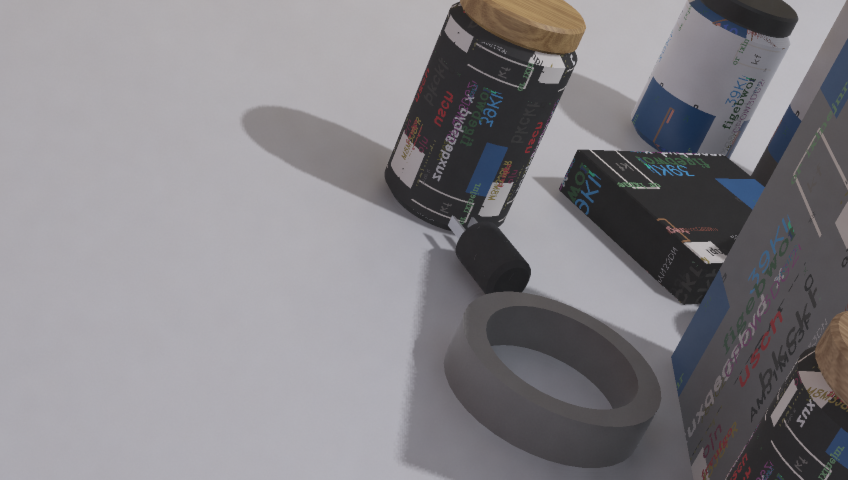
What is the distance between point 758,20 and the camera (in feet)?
3.013

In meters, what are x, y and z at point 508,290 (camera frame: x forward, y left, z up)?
(0.694, -0.043, -0.026)

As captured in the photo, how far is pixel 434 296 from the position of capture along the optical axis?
681 mm

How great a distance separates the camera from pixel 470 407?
0.604 m

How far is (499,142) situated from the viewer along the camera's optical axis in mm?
717

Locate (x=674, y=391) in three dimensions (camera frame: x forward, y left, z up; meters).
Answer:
(0.688, -0.126, -0.076)

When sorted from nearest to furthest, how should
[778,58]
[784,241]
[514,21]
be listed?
[784,241] < [514,21] < [778,58]

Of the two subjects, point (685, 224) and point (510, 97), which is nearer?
point (510, 97)

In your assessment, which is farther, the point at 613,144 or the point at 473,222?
the point at 613,144

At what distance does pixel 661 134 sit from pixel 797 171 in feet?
1.095

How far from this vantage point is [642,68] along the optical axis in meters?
1.127

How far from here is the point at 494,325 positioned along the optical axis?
0.650 metres

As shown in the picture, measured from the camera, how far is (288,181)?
0.729 meters

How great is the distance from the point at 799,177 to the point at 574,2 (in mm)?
621

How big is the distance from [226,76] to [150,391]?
0.320 metres

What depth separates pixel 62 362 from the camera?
20.94 inches

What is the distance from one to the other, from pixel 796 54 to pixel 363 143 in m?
0.691
